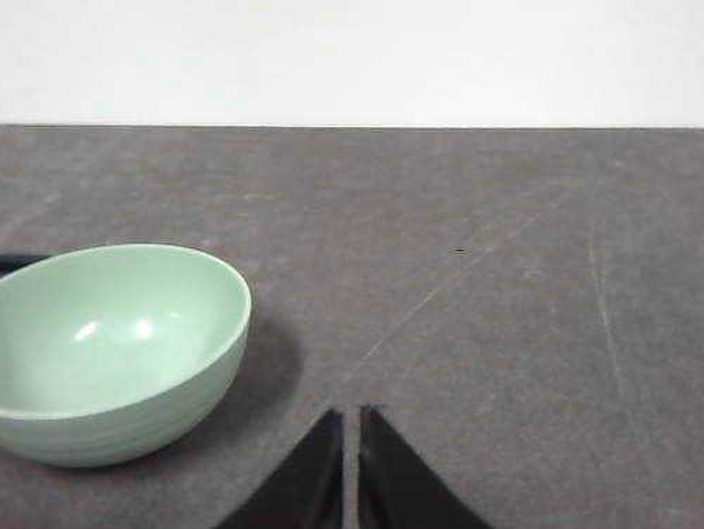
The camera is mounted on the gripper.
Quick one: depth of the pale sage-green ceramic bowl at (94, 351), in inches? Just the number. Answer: 13.6
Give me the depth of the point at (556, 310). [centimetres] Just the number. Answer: 39.4
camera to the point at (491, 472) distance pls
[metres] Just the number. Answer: 0.281
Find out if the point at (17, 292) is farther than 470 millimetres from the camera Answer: No
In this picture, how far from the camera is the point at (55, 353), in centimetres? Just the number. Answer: 33.3
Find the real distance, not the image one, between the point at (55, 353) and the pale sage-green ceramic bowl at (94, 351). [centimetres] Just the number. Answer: 2.0
